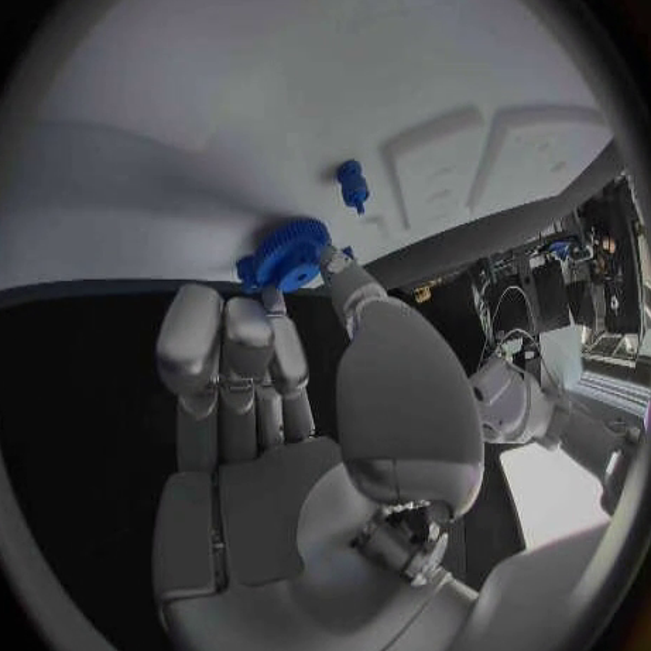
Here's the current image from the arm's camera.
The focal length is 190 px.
What depth does the camera see the white board at x=264, y=119 at? Round it. Spell it out.
Answer:
two inches
Find the depth of the spot at x=356, y=192. Round it. Spell it out.
Answer:
three inches
How much distance lies between the spot at x=384, y=226 and the white board at x=264, y=119, point to point? Round it. Spell it out.
Answer:
five inches
Can you tell how far the spot at x=311, y=174 is from the camera? Round it. Spell it out.
Answer:
three inches
The spot at x=290, y=215 farther than the spot at x=259, y=156 by? Round it. Spell it out.
Answer:
two inches
How far is the spot at x=418, y=293 from where the picture was taken? Round it. Spell it out.
Answer:
seventy-one inches
which is deeper the spot at x=384, y=226 or the spot at x=291, y=146
Answer:
the spot at x=384, y=226
What distance is there between the spot at x=311, y=174 and the spot at x=418, y=293? Round it. Spell it out.
Answer:
seventy-eight inches
